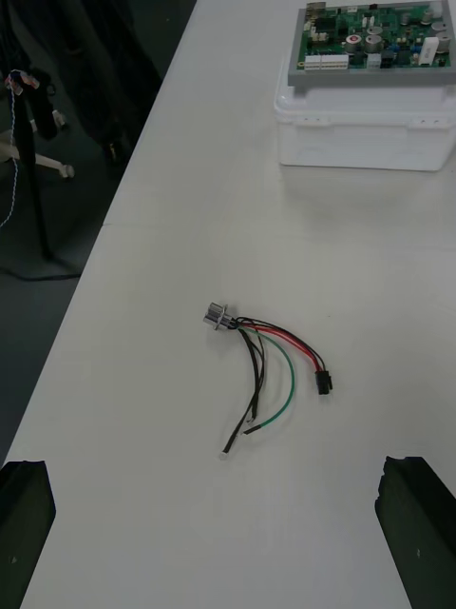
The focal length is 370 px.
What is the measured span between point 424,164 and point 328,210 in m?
0.152

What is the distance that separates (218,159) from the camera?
62.1 cm

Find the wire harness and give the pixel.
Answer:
(266, 366)

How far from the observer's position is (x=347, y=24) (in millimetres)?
485

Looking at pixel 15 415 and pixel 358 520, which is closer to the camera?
pixel 358 520

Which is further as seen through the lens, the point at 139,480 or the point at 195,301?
the point at 195,301

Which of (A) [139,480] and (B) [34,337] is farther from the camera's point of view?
(B) [34,337]

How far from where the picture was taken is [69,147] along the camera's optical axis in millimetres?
1779

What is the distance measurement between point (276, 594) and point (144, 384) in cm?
25.0

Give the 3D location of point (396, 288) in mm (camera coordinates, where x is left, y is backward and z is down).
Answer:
(-218, -471, -18)

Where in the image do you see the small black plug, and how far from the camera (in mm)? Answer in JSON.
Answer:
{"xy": [325, 384], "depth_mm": 416}

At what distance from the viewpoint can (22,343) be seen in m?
1.307

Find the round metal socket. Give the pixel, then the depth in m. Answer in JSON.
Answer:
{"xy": [216, 316], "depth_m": 0.456}

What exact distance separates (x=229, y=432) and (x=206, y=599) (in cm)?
15.2

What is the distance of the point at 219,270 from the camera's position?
0.517 metres

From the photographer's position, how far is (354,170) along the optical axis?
0.574 m

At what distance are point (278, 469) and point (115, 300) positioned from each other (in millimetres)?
302

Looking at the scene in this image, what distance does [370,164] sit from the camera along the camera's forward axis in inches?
21.74

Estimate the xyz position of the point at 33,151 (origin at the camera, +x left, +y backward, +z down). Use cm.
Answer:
(54.4, -105.2, -43.1)

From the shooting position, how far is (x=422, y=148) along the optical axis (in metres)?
0.509
